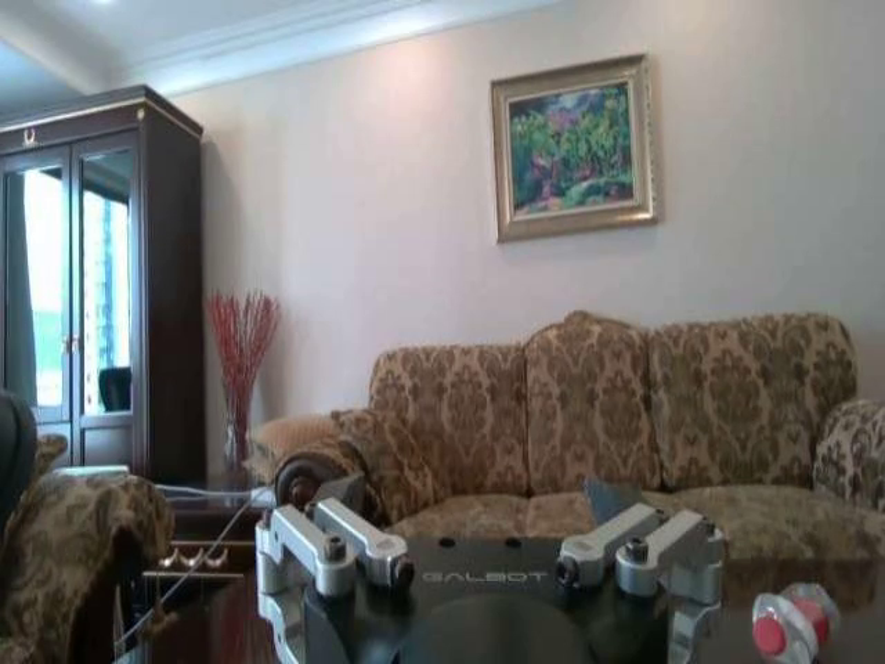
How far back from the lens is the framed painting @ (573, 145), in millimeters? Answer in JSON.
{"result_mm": 2273}
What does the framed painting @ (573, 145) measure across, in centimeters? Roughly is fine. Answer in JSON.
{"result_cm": 77}
